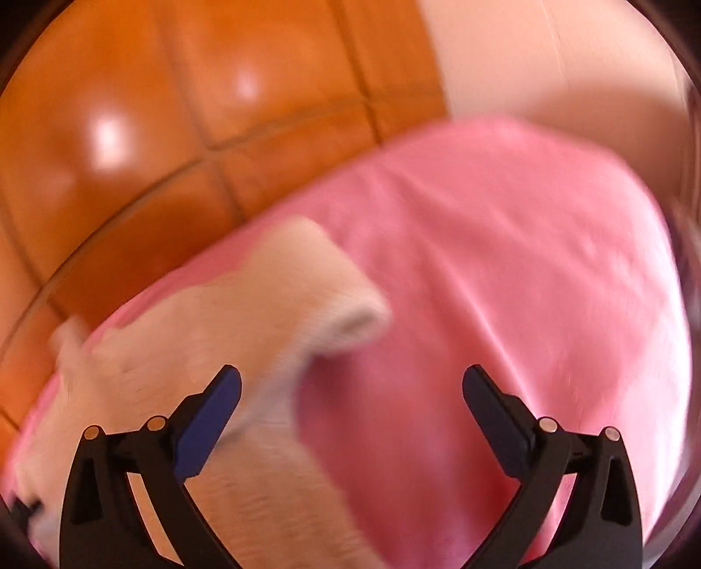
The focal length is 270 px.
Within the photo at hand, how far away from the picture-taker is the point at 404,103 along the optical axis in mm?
568

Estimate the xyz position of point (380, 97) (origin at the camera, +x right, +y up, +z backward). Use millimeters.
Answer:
(74, 455, -518)

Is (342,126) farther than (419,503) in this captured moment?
Yes

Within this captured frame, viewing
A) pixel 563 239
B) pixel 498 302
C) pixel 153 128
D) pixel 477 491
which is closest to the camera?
pixel 477 491

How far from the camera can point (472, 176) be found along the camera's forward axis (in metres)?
0.34

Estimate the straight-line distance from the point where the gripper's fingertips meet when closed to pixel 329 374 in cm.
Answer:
3.0

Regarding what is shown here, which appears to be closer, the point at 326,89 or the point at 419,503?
the point at 419,503

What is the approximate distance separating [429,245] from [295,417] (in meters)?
0.19

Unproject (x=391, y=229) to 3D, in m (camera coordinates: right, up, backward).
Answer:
(0.044, 0.063, -0.276)

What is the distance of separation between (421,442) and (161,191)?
0.46 metres

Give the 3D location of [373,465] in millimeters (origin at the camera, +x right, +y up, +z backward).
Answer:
(11, -82, -107)

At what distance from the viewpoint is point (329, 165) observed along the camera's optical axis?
525 mm

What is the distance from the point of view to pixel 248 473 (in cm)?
10.2

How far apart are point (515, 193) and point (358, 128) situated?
38.9cm

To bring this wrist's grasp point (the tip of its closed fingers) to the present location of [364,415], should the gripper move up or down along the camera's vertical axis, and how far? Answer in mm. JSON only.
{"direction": "down", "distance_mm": 28}

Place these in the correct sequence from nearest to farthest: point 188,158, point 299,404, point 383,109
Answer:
point 299,404, point 188,158, point 383,109

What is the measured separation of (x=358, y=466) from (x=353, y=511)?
23mm

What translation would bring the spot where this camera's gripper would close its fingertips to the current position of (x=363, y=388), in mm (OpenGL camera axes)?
(7, -18, -12)

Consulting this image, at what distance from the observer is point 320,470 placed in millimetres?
107

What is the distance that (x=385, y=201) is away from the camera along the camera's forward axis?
330mm

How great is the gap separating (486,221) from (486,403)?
0.22 metres

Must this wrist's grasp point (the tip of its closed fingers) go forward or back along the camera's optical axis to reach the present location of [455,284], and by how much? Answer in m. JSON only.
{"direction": "forward", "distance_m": 0.065}

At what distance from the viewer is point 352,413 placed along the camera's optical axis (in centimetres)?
13.1

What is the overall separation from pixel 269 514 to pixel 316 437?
4.9 centimetres

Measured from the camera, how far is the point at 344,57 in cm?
40.6

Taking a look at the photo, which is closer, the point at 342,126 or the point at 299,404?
the point at 299,404

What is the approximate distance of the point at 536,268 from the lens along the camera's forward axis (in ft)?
0.61
